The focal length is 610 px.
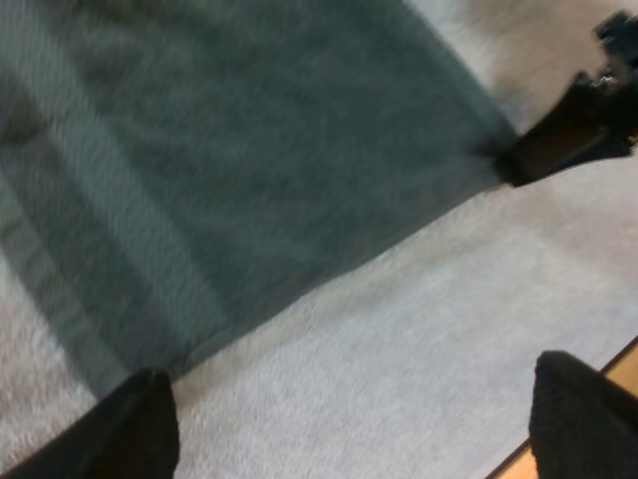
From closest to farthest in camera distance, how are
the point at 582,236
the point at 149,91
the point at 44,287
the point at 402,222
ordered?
the point at 44,287 → the point at 149,91 → the point at 402,222 → the point at 582,236

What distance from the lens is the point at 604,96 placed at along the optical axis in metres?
0.31

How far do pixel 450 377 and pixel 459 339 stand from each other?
2.4cm

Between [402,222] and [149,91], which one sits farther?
[402,222]

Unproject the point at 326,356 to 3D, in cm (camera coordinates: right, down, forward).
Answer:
(-0.3, 5.9, 33.8)

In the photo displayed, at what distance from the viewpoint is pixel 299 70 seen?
0.36m

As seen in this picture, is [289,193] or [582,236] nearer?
[289,193]

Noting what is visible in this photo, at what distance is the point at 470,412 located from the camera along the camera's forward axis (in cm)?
36.5

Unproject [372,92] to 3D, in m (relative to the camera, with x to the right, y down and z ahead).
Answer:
(0.025, -0.099, 0.380)

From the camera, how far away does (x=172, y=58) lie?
347mm

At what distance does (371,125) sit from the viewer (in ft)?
1.23

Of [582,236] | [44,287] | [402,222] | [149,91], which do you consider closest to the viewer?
[44,287]

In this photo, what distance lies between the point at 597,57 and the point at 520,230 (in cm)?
18.6

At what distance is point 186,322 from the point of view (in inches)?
12.29

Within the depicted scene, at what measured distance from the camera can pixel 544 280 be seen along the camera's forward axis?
41.4 centimetres

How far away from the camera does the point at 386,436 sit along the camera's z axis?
0.34 meters

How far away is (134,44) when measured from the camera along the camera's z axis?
34.0cm

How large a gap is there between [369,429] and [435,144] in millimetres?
186

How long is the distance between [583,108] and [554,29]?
19.4 centimetres

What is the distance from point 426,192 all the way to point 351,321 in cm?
10.3

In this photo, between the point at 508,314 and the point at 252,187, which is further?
the point at 508,314

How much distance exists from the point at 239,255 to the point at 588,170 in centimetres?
28.0

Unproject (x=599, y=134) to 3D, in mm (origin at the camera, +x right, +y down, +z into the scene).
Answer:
(141, -62, 324)
